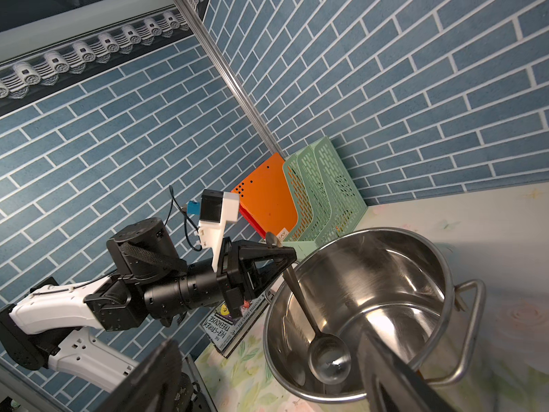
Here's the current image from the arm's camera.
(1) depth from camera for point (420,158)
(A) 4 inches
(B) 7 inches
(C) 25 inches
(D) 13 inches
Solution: C
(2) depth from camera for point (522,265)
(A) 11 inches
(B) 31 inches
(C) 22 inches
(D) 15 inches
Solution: D
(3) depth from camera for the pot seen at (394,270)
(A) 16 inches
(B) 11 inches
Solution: A
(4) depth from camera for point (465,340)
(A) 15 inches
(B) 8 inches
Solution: B
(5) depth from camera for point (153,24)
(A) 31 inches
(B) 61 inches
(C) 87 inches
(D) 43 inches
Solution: A
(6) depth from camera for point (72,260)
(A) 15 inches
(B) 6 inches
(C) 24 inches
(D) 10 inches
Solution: C
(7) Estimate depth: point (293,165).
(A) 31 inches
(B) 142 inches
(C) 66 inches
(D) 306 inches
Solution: A
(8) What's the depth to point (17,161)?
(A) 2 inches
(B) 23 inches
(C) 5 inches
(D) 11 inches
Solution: B
